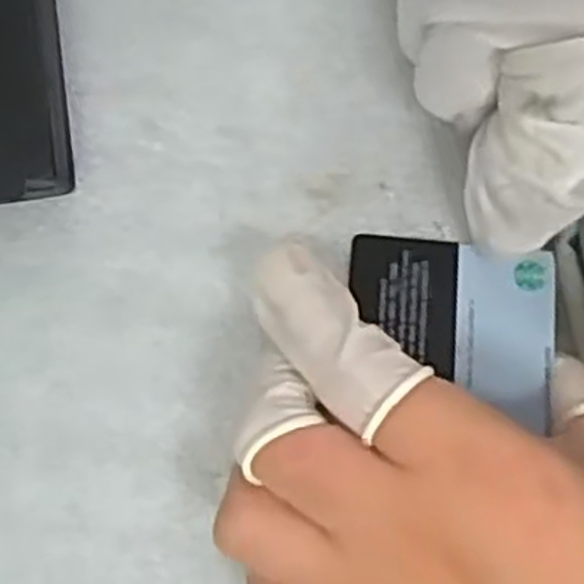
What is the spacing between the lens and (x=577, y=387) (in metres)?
0.244

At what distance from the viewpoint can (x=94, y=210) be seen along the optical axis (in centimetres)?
24.4

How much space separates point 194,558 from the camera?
24.0cm

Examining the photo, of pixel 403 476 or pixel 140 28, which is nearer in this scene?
pixel 403 476

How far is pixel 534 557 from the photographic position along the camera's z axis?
199 mm

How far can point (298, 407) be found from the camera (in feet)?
0.690

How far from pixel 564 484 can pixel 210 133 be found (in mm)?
121

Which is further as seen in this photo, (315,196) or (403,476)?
(315,196)

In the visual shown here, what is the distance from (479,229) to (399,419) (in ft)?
0.203

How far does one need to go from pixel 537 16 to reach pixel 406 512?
108 mm

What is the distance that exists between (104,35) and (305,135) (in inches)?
2.41

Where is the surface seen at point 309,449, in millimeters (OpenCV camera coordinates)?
(4, 33, 206)

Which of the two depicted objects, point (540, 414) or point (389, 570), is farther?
point (540, 414)

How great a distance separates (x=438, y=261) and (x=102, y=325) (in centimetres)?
8.9

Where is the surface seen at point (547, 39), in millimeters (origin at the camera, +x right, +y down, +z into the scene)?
(55, -54, 204)

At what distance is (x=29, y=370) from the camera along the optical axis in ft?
0.790

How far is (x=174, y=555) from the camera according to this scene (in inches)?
9.46

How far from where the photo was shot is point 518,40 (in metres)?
0.206

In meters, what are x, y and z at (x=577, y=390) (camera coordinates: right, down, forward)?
(0.070, 0.024, 0.243)

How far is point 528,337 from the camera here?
0.827ft

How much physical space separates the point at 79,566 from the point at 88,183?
0.096m
